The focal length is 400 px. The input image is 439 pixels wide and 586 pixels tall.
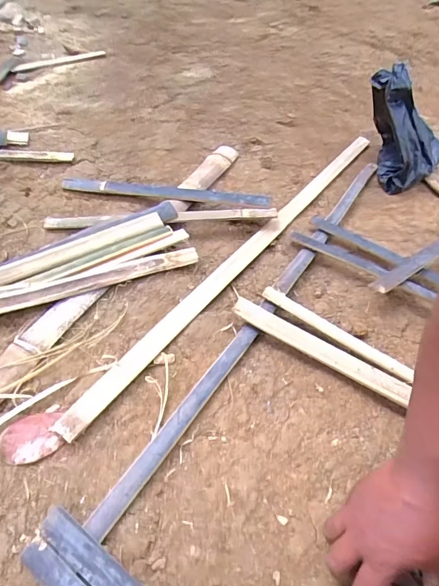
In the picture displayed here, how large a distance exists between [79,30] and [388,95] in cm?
99.7

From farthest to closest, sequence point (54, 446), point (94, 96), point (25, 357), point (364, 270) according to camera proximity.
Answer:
point (94, 96), point (364, 270), point (25, 357), point (54, 446)

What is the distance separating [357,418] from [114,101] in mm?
926

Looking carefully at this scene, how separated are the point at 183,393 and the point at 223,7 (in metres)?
1.599

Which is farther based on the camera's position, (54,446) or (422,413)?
(54,446)

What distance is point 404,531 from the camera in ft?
1.175

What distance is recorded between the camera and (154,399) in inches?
20.71

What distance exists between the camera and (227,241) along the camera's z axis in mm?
725

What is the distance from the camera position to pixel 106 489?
17.70 inches

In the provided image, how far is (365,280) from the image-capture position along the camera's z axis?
67.0 cm

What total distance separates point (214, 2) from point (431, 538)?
185.6 cm

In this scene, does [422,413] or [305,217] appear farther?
[305,217]

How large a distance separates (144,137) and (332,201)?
0.440 meters

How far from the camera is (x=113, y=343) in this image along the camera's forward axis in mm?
566

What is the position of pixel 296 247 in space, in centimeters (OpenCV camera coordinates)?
(13.6, -8.0, 70.5)

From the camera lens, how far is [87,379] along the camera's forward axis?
1.721 feet

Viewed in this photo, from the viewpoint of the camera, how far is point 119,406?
0.507m

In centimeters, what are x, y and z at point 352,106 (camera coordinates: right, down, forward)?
(35.3, -49.4, 105.5)

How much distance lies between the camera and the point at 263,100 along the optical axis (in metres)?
1.033

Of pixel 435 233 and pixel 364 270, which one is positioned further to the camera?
pixel 435 233

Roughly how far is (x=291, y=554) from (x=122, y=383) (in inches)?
10.76

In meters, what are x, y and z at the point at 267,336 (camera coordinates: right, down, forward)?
(0.071, 0.064, 0.589)

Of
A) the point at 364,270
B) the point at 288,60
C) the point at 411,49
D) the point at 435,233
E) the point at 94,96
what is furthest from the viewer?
the point at 411,49
